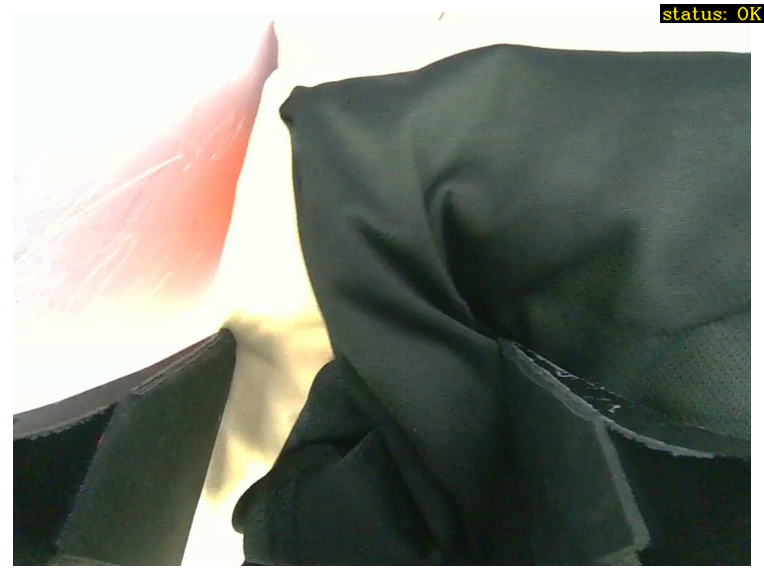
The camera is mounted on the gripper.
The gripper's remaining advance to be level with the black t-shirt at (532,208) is 20 mm.
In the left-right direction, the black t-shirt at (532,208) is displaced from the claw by 49 mm to the right.
